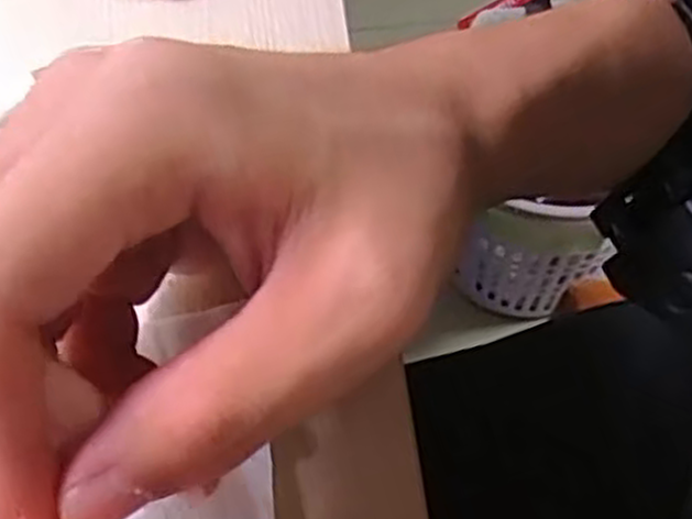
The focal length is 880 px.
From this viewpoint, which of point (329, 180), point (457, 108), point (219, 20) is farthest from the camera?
point (219, 20)

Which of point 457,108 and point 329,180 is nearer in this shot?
point 329,180

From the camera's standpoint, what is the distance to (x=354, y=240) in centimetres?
14.2

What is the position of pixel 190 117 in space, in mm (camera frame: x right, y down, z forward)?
(-23, -21, 130)

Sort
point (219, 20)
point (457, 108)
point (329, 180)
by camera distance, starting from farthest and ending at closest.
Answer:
point (219, 20)
point (457, 108)
point (329, 180)

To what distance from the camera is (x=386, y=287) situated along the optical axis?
14.0 centimetres

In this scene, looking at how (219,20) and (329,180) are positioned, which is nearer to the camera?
(329,180)

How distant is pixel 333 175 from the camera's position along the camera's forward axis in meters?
0.145

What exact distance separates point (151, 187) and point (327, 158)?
31 mm

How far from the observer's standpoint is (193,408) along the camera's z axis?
132mm

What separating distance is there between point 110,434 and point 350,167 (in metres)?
0.058

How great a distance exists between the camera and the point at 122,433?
13.1 centimetres

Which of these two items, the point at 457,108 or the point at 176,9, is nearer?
the point at 457,108

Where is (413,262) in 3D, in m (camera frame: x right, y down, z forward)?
(0.011, 0.001, 0.144)

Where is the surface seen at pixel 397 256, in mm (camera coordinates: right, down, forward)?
(8, 0, 143)

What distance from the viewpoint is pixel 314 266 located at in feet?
0.459

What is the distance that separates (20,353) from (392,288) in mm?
58

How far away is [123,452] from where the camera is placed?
0.429 ft

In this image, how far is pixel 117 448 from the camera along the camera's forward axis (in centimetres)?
13.1

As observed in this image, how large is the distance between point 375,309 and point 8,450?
0.059 metres

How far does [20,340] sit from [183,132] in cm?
3.8

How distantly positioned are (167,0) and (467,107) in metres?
0.118

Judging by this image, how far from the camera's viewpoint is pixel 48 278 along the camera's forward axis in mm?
123
